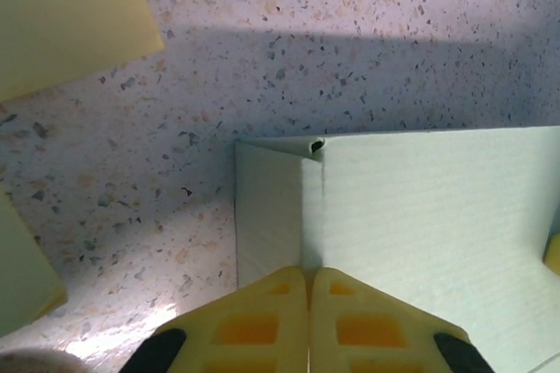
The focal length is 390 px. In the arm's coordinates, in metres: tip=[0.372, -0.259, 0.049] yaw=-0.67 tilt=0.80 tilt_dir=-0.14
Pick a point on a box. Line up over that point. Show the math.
Box: pixel (432, 229)
Where the gripper would land: (251, 259)
Gap right in the image: about 0.044 m
Gap up in the image: about 0.007 m
Image right, in the arm's axes = (cos(yaw), sin(yaw)) = (cos(-0.67), sin(-0.67)) = (0.784, -0.621)
Image up, in the arm's axes = (-sin(yaw), cos(yaw)) = (0.621, 0.784)
Move = gap right * image right + gap up * image up = 0.044 * (0.784, -0.621) + 0.007 * (0.621, 0.784) = (0.039, -0.022) m
Goal = tip + move = (0.372, -0.259) + (0.039, -0.022) = (0.411, -0.281) m
Distance to move = sqrt(0.039^2 + (-0.022)^2) = 0.045 m
Already lined up (within 0.02 m)? 0.045 >= 0.02, so no
